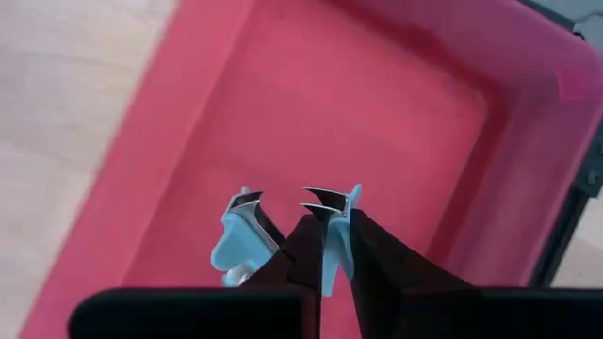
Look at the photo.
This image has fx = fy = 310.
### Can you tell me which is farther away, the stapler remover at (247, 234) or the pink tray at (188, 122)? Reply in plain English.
Of the two, the stapler remover at (247, 234) and the pink tray at (188, 122), the farther is the pink tray.

